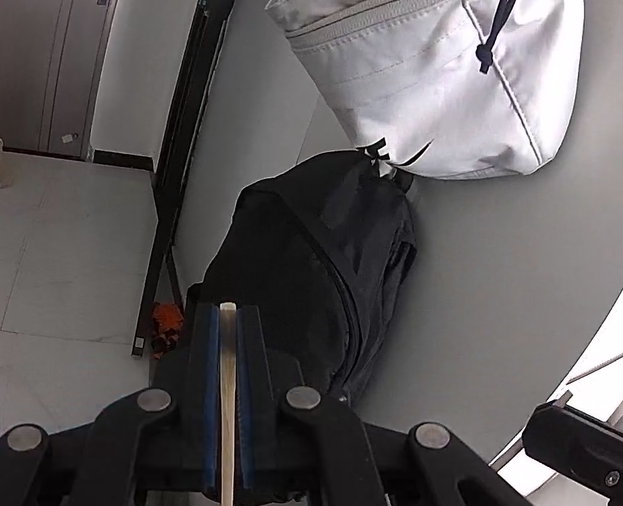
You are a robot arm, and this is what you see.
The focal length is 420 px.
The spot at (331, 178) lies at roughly 41.2 cm from the camera.
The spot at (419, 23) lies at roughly 20.1 cm from the camera.
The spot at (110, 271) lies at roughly 129.6 cm from the camera.
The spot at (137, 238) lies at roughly 153.9 cm from the camera.
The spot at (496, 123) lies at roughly 26.2 cm from the camera.
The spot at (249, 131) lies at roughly 89.1 cm from the camera.
